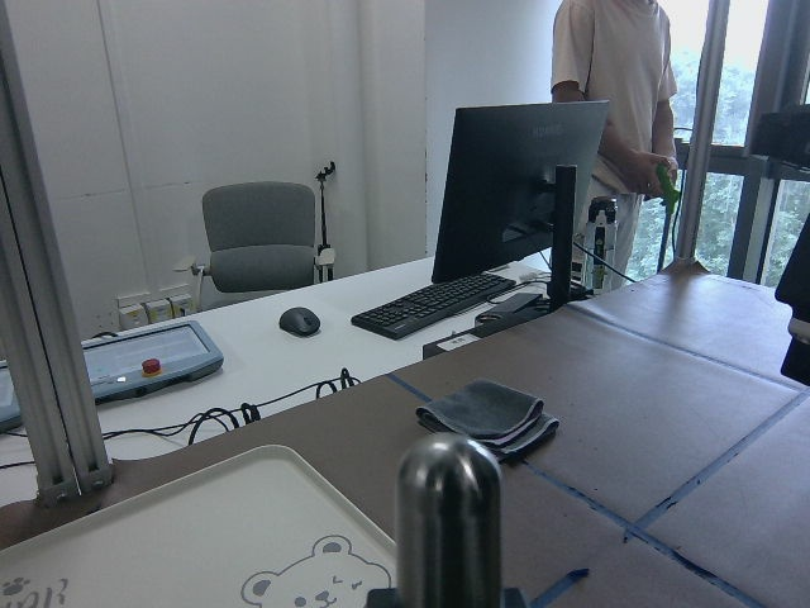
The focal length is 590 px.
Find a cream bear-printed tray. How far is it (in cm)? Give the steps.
Position in the image: (190, 533)
Edge pixels: (62, 526), (377, 526)
Apparent size = 377 - 62 = 315 px
Real size ≈ 29.4 cm
Depth = focal length * real size / apparent size = 590 * 29.4 / 315 = 55.1 cm
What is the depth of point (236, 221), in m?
2.248
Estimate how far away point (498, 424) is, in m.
0.686
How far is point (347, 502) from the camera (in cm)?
57.4
